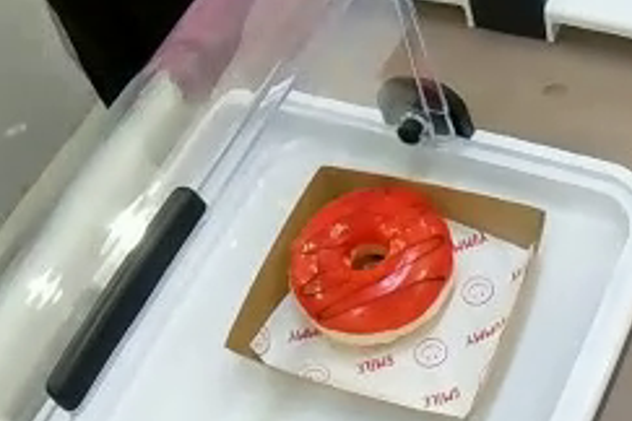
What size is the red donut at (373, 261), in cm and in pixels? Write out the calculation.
Real size ≈ 8.9 cm
Edge pixels: (305, 308), (444, 221)
Size in the image = sqrt((444 - 305)^2 + (308 - 221)^2) = 164 px
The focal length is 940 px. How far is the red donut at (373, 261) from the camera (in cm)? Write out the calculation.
Depth = focal length * real size / size in the image = 940 * 8.9 / 164 = 51.0 cm
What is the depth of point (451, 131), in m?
0.540
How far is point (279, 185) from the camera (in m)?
0.591
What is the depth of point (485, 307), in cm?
50.2
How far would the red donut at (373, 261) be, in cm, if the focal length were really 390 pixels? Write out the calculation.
Depth = focal length * real size / size in the image = 390 * 8.9 / 164 = 21.2 cm
